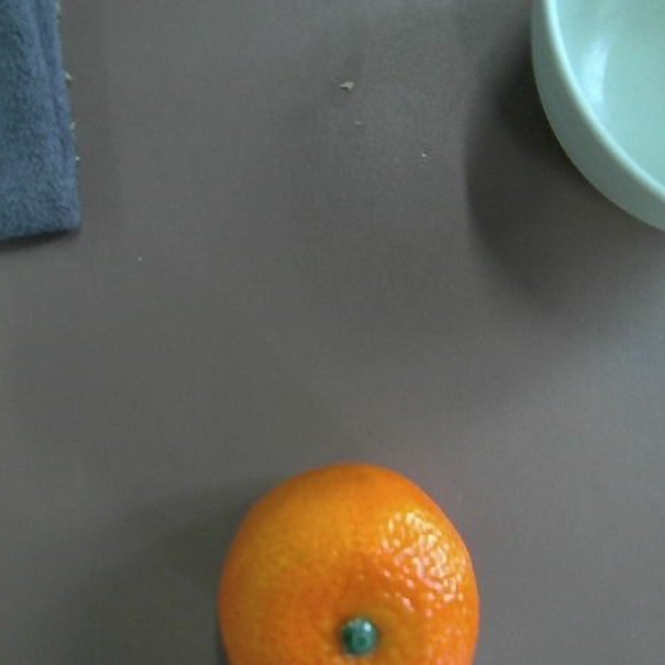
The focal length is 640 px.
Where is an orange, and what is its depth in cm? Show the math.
Position in the image: (349, 571)
Edge pixels: (225, 564), (471, 564)
Apparent size = 471 - 225 = 246 px
Actual size ≈ 6.5 cm
Distance = focal length × actual size / apparent size = 640 × 6.5 / 246 = 16.9 cm
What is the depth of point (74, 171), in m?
0.214
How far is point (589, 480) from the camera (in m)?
0.213
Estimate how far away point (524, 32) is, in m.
0.224
